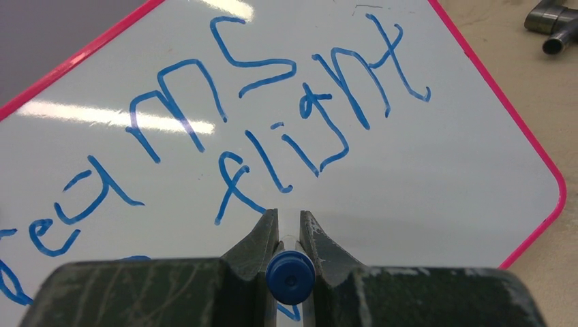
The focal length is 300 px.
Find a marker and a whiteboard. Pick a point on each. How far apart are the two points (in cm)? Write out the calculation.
Marker: at (290, 275), depth ≈ 7.4 cm
Whiteboard: at (237, 107), depth ≈ 18.8 cm
Difference across the image ≈ 7.4 cm
Depth difference = 18.8 − 7.4 = 11.4 cm
Total distance = √(difference across the image² + depth difference²) = √(7.4² + 11.4²) = 13.6 cm
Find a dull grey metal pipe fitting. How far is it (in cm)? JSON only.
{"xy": [551, 20], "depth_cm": 32.8}
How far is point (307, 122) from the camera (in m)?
0.20
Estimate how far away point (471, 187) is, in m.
0.22
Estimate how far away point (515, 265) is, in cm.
23.4
